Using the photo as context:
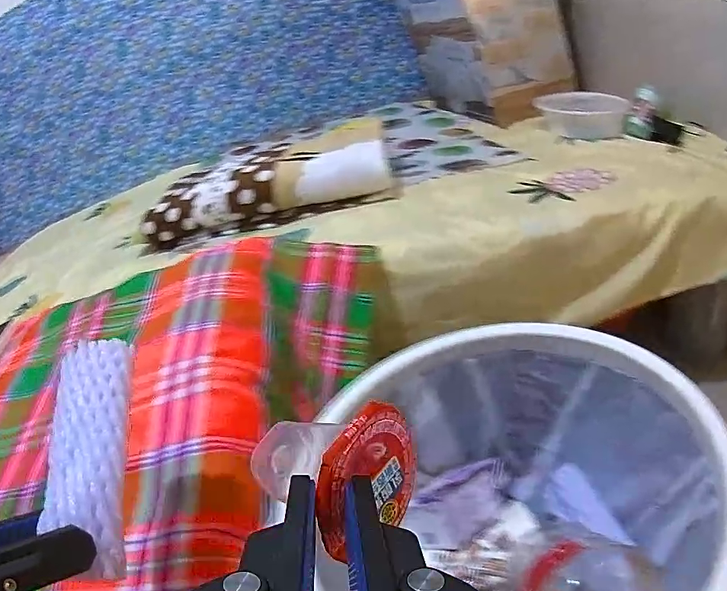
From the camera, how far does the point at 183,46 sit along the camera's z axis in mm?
1238

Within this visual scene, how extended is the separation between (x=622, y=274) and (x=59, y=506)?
2.368 ft

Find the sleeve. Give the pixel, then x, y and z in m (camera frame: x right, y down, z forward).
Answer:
[86,449], at (-0.110, 0.058, 0.156)

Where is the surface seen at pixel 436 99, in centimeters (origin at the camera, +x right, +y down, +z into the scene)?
(23.8, -62.9, 140.1)

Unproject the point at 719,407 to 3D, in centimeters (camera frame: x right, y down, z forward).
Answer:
(74.1, 18.6, 74.3)

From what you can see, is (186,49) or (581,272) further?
(186,49)

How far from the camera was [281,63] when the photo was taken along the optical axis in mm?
1332

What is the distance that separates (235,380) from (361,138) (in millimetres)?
621

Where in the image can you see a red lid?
[368, 472]

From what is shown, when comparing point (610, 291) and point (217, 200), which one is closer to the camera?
point (610, 291)

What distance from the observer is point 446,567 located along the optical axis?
0.242m

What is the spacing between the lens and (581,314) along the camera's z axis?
652 millimetres

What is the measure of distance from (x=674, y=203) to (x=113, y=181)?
1.521 m

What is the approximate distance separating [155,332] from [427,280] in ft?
1.146

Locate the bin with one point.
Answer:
[722, 541]

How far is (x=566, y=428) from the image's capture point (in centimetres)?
30.4

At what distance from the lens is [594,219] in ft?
2.011

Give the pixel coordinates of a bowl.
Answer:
(581, 114)

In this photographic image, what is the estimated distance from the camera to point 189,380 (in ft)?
1.036

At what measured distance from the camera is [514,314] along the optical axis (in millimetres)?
642

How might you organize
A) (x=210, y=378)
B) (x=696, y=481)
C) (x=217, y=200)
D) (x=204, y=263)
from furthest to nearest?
(x=217, y=200) → (x=204, y=263) → (x=210, y=378) → (x=696, y=481)

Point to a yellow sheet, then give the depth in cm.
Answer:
(524, 228), 61.5 cm
